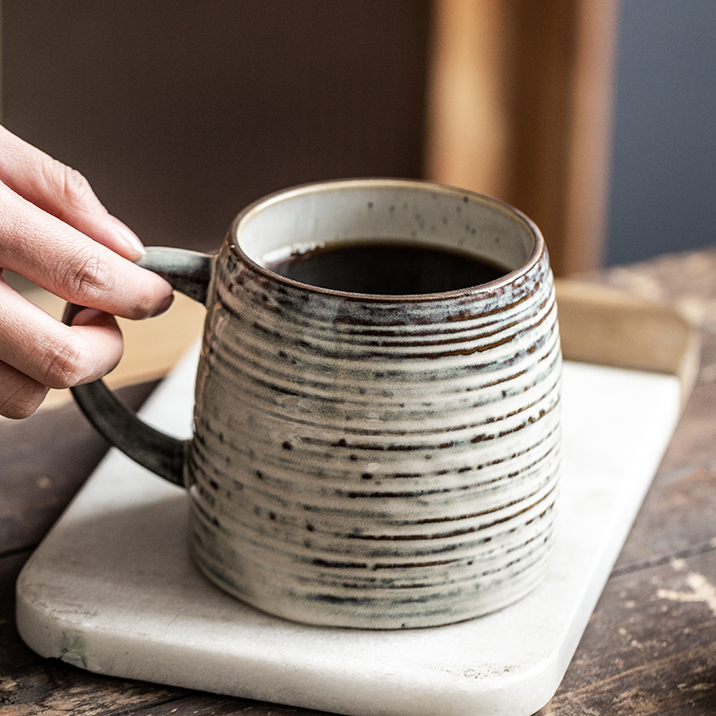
real length of the mug rim at pixel (x=387, y=183)?
(a) 0.019 m (b) 0.084 m (c) 0.009 m (d) 0.040 m
(b) 0.084 m
What's nearer the camera in this picture, the mug rim at pixel (x=387, y=183) or the large coffee mug at pixel (x=367, y=404)?
(a) the large coffee mug (b) the mug rim
(a) the large coffee mug
need width of the large coffee mug at pixel (x=367, y=404)
(a) 0.230 m (b) 0.114 m (c) 0.948 m (d) 0.467 m
(b) 0.114 m
What is the true 3D distance from the mug handle at pixel (x=113, y=408) to the large coffee mug at pixel (x=367, y=404)?
(a) 0.044 m (b) 0.022 m (c) 0.089 m (d) 0.011 m
(c) 0.089 m
Camera-to-mug handle at pixel (x=113, y=408) range?
(a) 0.132 m (b) 0.073 m (c) 0.238 m (d) 0.428 m
(d) 0.428 m
